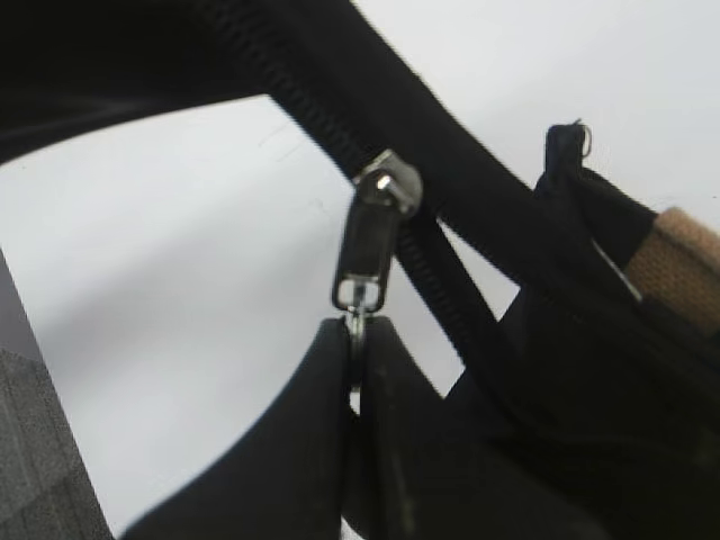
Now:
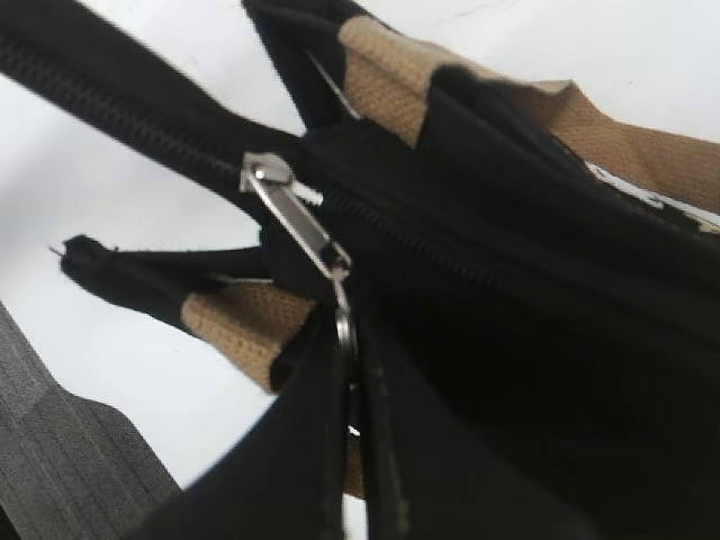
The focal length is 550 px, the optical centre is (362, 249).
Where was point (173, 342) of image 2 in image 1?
hidden
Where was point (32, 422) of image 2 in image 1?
[11, 528]
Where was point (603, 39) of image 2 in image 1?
out of view
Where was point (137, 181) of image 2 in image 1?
[249, 304]
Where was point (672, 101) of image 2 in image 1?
out of view
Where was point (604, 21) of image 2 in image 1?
out of view
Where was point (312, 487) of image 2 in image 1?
on the gripper
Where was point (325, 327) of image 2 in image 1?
on the gripper
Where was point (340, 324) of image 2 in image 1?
moved
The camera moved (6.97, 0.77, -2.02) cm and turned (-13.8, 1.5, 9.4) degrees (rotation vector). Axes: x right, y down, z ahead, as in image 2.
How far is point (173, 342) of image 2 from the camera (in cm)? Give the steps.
Same point in image 1: hidden, so can't triangulate
Depth: about 34.7 cm
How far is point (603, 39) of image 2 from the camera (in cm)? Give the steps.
Same point in image 1: out of view, so can't triangulate
Depth: about 30.8 cm
